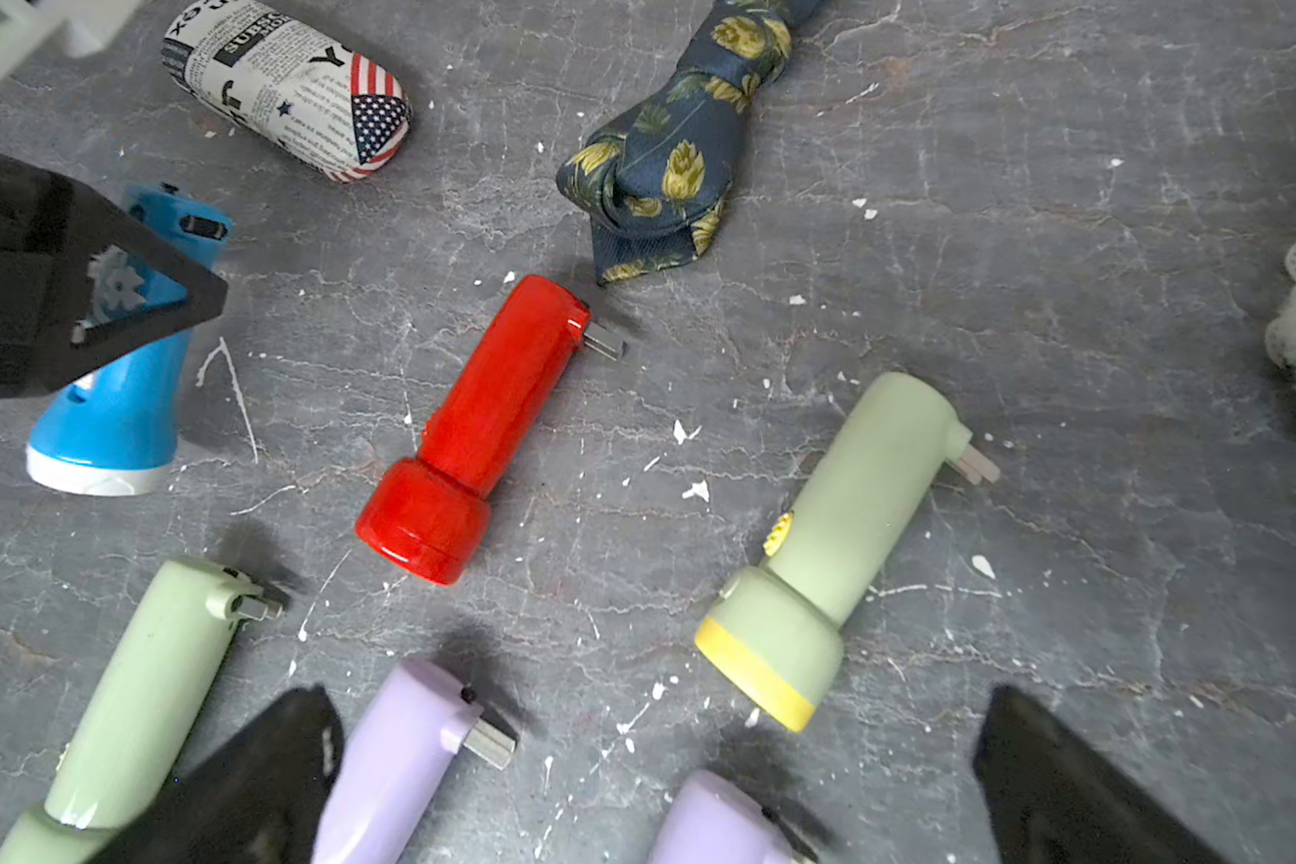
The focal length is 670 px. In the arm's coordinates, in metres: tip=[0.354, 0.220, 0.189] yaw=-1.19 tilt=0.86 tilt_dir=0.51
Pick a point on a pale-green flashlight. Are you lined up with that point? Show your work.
Pale-green flashlight: pixel (841, 546)
Spot straight below the gripper: (728, 671)
Offset right in the picture ≈ 0.039 m
Offset up in the picture ≈ 0.036 m
Picture right, in the arm's axes = (cos(yaw), sin(yaw)) = (cos(-1.19), sin(-1.19)) = (0.372, -0.928)
Picture up, in the arm's axes = (-sin(yaw), cos(yaw)) = (0.928, 0.372)
Move = offset right × picture right + offset up × picture up = 0.039 × (0.372, -0.928) + 0.036 × (0.928, 0.372) = (0.048, -0.023) m
Target = tip + move = (0.354, 0.220) + (0.048, -0.023) = (0.402, 0.197) m
Distance to move = √(0.048² + (-0.023)²) = 0.053 m
Lined up (within 0.02 m)? 0.053 ≥ 0.02, so no
